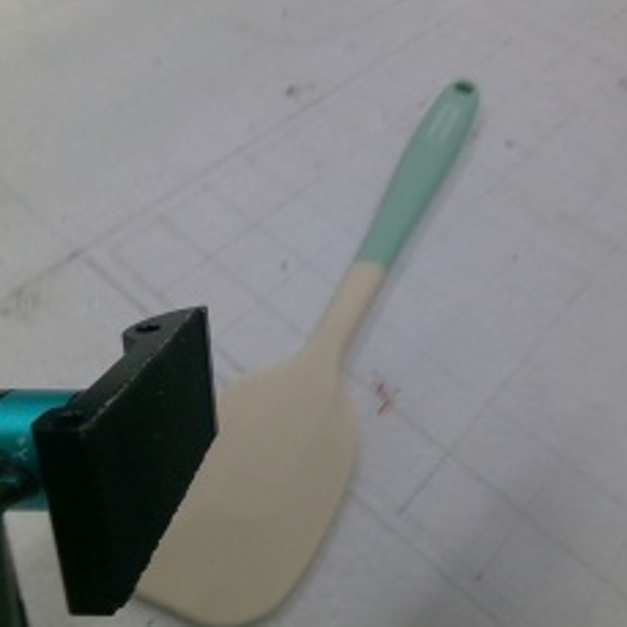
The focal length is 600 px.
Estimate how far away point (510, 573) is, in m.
0.142
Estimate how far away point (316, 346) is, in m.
0.173
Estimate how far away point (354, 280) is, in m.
0.187
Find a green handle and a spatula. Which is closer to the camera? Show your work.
Green handle: pixel (444, 127), depth ≈ 23.4 cm
Spatula: pixel (256, 516), depth ≈ 14.4 cm
Depths: 14.4 < 23.4
Answer: spatula
